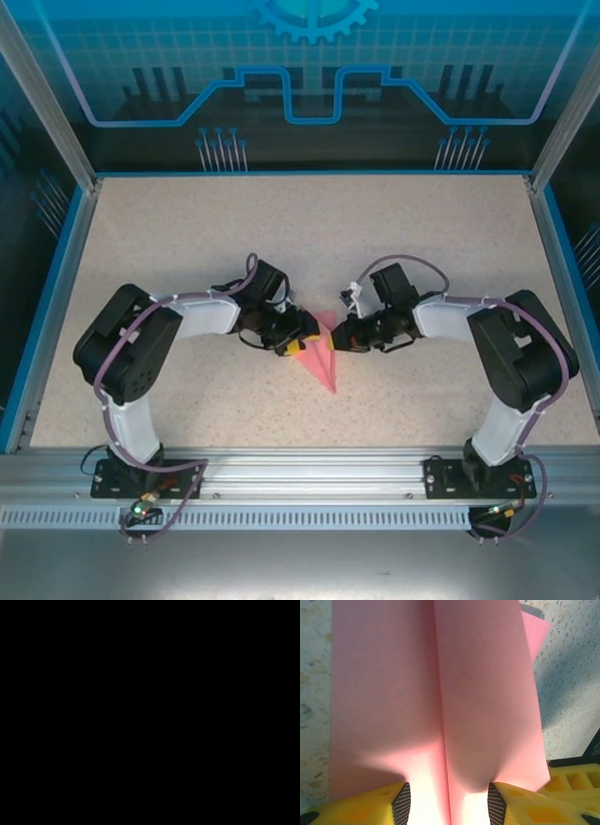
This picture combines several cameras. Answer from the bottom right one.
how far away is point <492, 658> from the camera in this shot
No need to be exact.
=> 81 millimetres
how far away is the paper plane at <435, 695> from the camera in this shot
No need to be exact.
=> 79 millimetres
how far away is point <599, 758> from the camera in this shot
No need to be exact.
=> 121 millimetres
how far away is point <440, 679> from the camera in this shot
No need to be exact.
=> 76 millimetres
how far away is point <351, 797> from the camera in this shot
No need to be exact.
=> 71 millimetres
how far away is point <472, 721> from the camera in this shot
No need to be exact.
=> 88 millimetres
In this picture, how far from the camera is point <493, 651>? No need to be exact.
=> 81 millimetres
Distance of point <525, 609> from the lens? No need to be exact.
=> 92 millimetres
